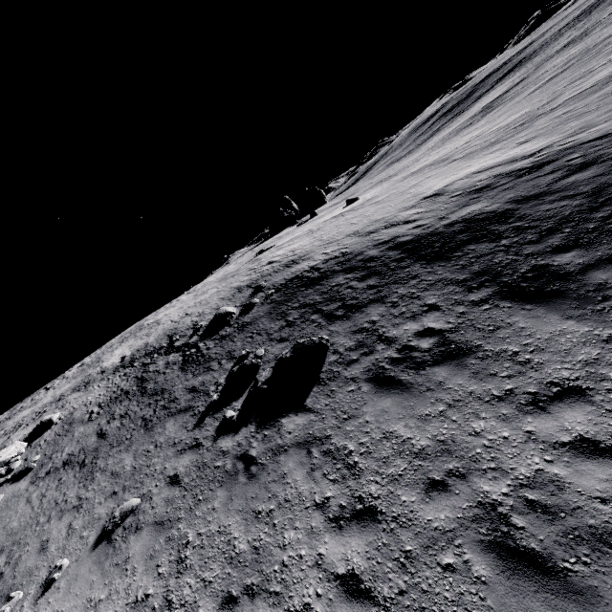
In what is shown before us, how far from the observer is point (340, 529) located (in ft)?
18.0

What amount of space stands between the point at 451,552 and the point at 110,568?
764 cm

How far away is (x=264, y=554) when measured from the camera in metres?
5.78

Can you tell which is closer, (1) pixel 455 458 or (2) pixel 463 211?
(1) pixel 455 458

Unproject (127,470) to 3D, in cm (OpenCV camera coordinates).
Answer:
(-578, 535, 992)

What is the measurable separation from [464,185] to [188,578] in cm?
1898

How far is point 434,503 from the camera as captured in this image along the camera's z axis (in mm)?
5043

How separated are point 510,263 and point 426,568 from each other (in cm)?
799

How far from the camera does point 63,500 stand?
33.1 ft

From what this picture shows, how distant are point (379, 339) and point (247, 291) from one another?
12.4 meters

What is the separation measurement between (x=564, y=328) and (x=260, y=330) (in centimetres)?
1075

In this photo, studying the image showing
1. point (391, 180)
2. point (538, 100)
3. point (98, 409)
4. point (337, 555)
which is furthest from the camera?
point (391, 180)

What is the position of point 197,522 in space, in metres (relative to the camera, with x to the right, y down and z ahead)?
(-2.53, 5.04, 7.12)

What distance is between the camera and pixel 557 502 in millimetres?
4254

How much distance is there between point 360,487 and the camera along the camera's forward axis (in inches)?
234

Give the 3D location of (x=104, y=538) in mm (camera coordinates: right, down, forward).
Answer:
(-5237, 6058, 7961)

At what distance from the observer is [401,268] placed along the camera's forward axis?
12.3 m

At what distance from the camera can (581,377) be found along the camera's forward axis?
17.8 feet

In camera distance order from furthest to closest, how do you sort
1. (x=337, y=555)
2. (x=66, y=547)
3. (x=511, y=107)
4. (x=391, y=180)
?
(x=391, y=180) → (x=511, y=107) → (x=66, y=547) → (x=337, y=555)

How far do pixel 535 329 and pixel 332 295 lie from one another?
304 inches

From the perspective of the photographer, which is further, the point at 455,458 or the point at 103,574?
the point at 103,574

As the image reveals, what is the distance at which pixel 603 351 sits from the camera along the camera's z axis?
5598mm

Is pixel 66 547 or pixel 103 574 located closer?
pixel 103 574
